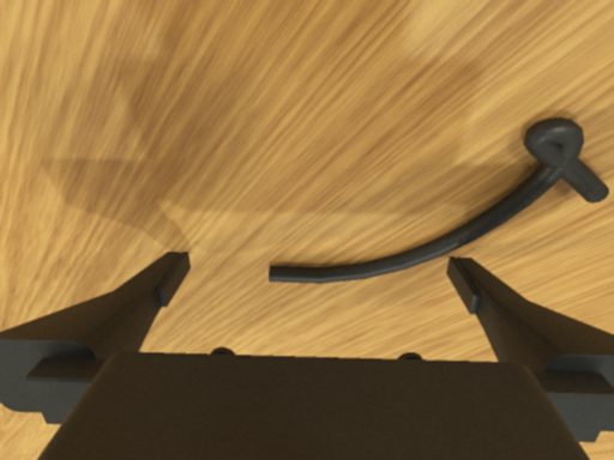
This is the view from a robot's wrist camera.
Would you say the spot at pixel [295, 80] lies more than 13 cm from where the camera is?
no
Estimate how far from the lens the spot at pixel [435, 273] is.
13.3 cm
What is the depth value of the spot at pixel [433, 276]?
13.4 cm
